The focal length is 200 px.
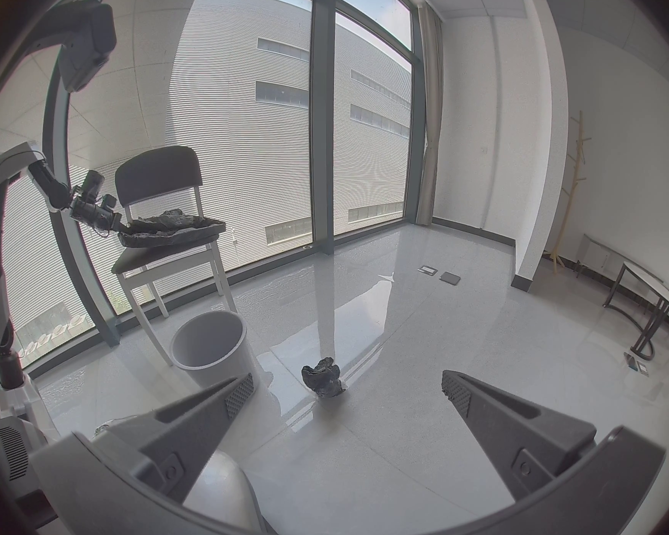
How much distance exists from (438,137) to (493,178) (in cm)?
81.4

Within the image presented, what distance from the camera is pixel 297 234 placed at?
1481mm

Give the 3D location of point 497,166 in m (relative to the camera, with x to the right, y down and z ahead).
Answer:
(1.874, -1.209, 1.720)

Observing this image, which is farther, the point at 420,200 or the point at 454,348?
the point at 420,200

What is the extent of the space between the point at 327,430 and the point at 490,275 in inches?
58.21

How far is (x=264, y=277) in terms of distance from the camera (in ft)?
4.095

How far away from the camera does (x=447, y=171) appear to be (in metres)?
2.154

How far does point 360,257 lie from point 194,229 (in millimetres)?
1148

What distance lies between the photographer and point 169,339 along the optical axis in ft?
2.393

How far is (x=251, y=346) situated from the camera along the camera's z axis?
0.744 meters

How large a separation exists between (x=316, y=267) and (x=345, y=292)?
0.360m

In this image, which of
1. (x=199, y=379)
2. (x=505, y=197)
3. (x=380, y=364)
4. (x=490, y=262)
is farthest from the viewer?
(x=505, y=197)

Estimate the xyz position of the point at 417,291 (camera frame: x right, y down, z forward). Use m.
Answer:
(0.482, 0.136, 1.085)

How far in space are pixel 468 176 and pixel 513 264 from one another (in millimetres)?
1264

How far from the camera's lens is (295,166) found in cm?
128.7

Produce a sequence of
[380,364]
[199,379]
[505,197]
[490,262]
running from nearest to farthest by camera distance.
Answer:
[199,379], [380,364], [490,262], [505,197]

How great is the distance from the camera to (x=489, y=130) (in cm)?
161.6

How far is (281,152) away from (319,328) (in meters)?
1.113

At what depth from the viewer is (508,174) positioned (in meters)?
1.667

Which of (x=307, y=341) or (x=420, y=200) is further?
(x=420, y=200)

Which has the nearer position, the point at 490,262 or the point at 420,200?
the point at 490,262

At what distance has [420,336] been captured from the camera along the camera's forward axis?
0.775 metres

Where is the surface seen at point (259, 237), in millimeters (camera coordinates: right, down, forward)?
(-503, -201, 1276)
